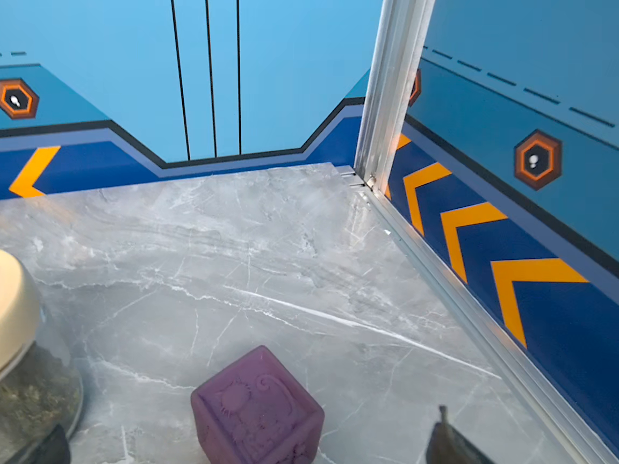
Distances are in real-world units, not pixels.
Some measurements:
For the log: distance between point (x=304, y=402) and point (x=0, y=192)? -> about 465 mm
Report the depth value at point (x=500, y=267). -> about 399 mm
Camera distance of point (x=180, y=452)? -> about 223 mm
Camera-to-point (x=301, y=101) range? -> about 492 mm
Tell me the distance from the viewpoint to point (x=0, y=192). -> about 407 mm
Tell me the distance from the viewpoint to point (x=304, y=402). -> about 206 mm
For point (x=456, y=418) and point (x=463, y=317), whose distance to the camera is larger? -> point (x=463, y=317)
